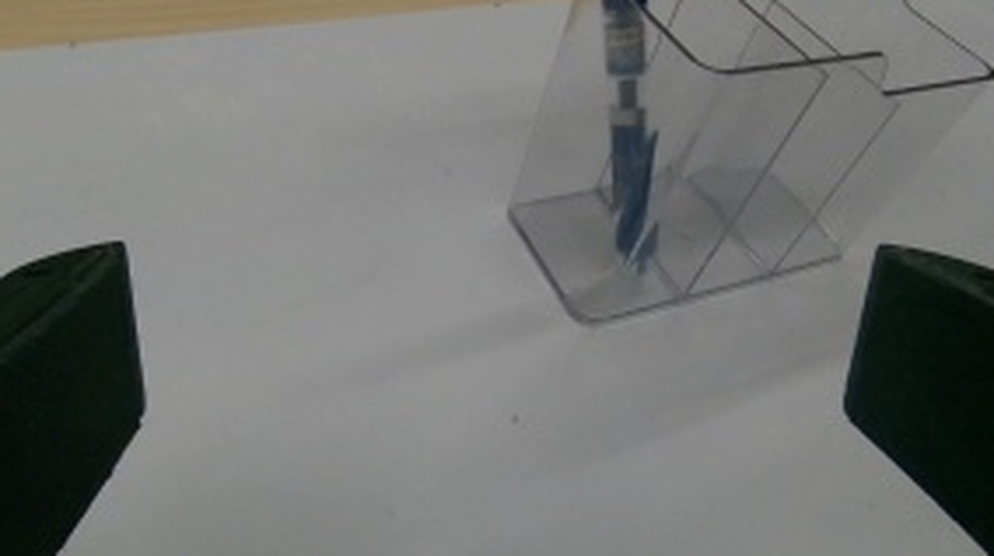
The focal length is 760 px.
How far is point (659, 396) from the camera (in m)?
0.238
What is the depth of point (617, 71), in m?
0.207
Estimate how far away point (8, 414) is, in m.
0.067
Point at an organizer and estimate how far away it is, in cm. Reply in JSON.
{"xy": [757, 96], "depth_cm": 18.8}
